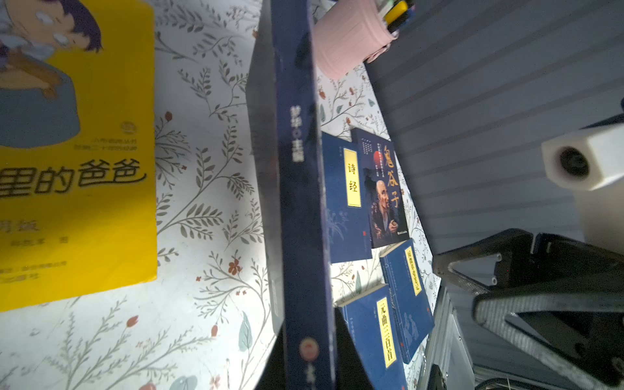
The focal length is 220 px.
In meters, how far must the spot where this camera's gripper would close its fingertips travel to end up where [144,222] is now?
0.136

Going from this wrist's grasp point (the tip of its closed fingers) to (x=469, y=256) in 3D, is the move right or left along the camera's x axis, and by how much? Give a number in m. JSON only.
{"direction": "right", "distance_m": 0.123}

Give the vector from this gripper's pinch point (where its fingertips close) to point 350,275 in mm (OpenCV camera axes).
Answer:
(59, 67, 244)

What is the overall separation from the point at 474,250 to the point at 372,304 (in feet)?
0.708

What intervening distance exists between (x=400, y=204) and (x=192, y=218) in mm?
412

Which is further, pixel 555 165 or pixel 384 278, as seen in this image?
pixel 384 278

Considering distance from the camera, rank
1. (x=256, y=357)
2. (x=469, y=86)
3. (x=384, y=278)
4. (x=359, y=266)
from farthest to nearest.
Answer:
(x=469, y=86)
(x=384, y=278)
(x=359, y=266)
(x=256, y=357)

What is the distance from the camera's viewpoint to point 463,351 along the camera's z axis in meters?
0.639

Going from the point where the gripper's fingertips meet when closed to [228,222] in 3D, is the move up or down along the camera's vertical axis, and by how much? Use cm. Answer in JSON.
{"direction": "up", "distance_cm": 2.5}

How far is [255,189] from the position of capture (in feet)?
0.799

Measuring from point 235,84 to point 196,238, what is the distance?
0.542 ft

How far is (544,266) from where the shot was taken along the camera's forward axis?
0.558 ft

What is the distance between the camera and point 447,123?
0.488 meters

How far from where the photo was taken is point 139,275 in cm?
14.6

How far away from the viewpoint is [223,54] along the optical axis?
0.806ft

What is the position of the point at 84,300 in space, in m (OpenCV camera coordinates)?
(-0.147, 0.064, 0.140)

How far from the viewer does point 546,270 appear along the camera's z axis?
16.9 centimetres

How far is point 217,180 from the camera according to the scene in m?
0.215

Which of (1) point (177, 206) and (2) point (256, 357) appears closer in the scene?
(1) point (177, 206)

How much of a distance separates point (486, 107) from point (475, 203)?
202 mm

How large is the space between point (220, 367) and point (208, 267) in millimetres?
80

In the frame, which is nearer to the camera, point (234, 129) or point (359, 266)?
point (234, 129)

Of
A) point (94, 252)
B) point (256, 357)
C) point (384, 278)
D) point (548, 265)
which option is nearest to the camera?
point (94, 252)

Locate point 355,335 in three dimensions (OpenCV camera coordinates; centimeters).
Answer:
(6.2, 18.6, 30.8)

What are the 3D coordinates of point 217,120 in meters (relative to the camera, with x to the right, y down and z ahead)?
(-0.097, -0.072, 0.226)

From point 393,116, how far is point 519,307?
0.506 meters

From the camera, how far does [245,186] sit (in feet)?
0.770
